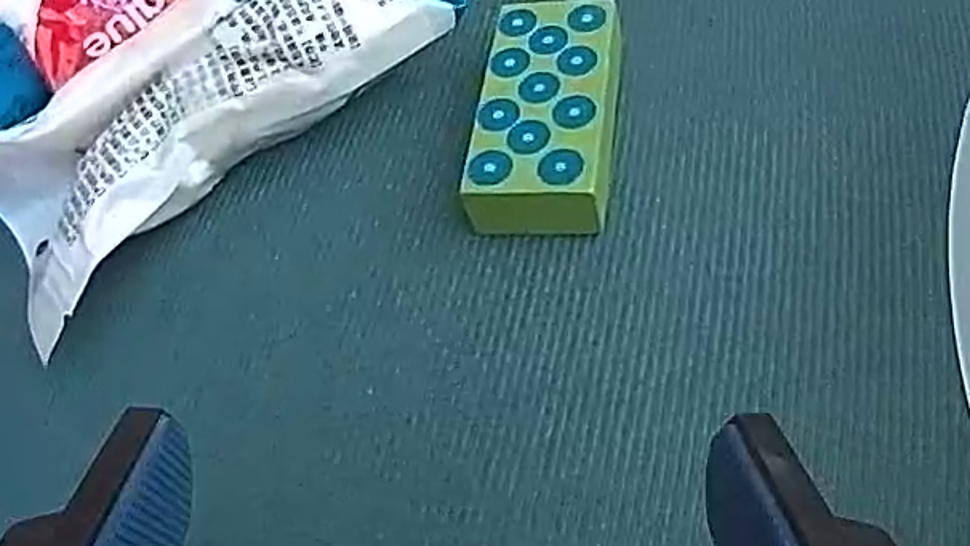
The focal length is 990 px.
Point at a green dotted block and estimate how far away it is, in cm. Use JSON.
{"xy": [533, 175], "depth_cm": 20.4}
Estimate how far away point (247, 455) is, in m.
0.19
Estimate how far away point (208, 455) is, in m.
0.20
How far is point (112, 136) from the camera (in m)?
0.22
